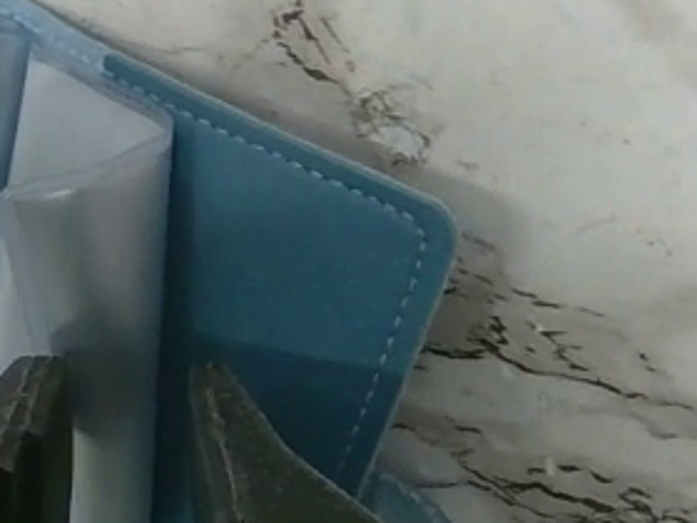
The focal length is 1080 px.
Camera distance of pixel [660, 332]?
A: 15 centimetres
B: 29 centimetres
A

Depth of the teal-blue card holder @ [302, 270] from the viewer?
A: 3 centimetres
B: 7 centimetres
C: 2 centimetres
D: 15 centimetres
D

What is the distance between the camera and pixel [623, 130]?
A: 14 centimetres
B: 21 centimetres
A

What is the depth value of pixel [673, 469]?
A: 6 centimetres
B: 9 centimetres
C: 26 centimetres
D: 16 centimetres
D

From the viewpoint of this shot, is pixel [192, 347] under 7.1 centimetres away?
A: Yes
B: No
B

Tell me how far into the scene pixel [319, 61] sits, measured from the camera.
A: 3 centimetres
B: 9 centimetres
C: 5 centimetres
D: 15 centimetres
D

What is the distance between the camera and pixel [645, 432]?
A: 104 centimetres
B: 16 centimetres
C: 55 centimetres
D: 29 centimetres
B

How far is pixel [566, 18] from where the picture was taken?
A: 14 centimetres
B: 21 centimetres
A

